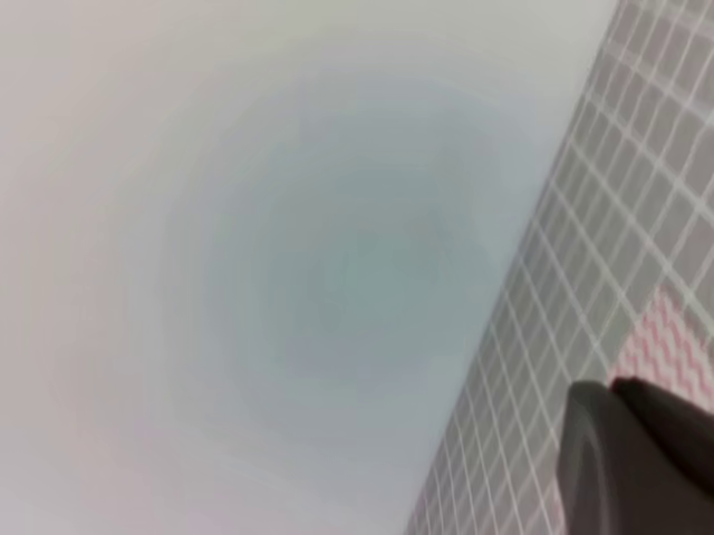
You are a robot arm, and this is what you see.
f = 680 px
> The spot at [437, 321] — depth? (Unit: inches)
about 29.2 inches
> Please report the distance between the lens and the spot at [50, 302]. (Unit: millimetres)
about 677 millimetres
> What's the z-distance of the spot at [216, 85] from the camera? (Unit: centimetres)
about 59.9 centimetres
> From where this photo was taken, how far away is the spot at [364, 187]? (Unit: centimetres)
about 65.8 centimetres
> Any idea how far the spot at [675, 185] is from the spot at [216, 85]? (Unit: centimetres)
about 37.8 centimetres
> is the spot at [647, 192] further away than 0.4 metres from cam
yes
